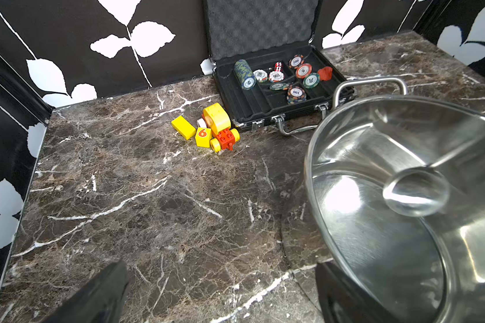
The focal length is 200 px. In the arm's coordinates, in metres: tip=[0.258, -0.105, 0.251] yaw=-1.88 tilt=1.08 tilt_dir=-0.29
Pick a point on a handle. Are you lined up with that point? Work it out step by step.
Handle: at (394, 78)
Where the gripper would land if it went straight down: (228, 294)
Offset right in the image ~ 0.231 m
Offset up in the image ~ 0.217 m
Image right, in the arm's axes = (cos(yaw), sin(yaw)) = (cos(-1.88), sin(-1.88)) = (-0.304, -0.953)
Image up, in the arm's axes = (-sin(yaw), cos(yaw)) = (0.953, -0.304)
Move = offset right * image right + offset up * image up = 0.231 * (-0.304, -0.953) + 0.217 * (0.953, -0.304) = (0.137, -0.286) m
New position = tip + move = (0.258, -0.105) + (0.137, -0.286) = (0.395, -0.391) m
Length of the move = sqrt(0.137**2 + (-0.286)**2) = 0.317 m
Lined up (within 0.02 m)? 0.317 >= 0.02, so no
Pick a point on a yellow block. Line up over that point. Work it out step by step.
Yellow block: at (181, 125)
Where the gripper would land if it went straight down: (228, 294)
Offset right in the image ~ -0.099 m
Offset up in the image ~ 0.305 m
Image right, in the arm's axes = (cos(yaw), sin(yaw)) = (cos(-1.88), sin(-1.88)) = (-0.304, -0.953)
Image up, in the arm's axes = (-sin(yaw), cos(yaw)) = (0.953, -0.304)
Move = offset right * image right + offset up * image up = -0.099 * (-0.304, -0.953) + 0.305 * (0.953, -0.304) = (0.321, 0.002) m
New position = tip + move = (0.258, -0.105) + (0.321, 0.002) = (0.579, -0.103) m
Length of the move = sqrt(0.321**2 + 0.002**2) = 0.321 m
Lined up before moving (within 0.02 m)? 0.321 >= 0.02, so no
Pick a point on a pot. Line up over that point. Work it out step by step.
Pot: at (427, 264)
Where the gripper would land if it went straight down: (228, 294)
Offset right in the image ~ 0.294 m
Offset up in the image ~ 0.031 m
Image right, in the arm's axes = (cos(yaw), sin(yaw)) = (cos(-1.88), sin(-1.88)) = (-0.304, -0.953)
Image up, in the arm's axes = (-sin(yaw), cos(yaw)) = (0.953, -0.304)
Move = offset right * image right + offset up * image up = 0.294 * (-0.304, -0.953) + 0.031 * (0.953, -0.304) = (-0.060, -0.290) m
New position = tip + move = (0.258, -0.105) + (-0.060, -0.290) = (0.198, -0.395) m
Length of the move = sqrt((-0.060)**2 + (-0.290)**2) = 0.296 m
Lined up before moving (within 0.02 m)? 0.296 >= 0.02, so no
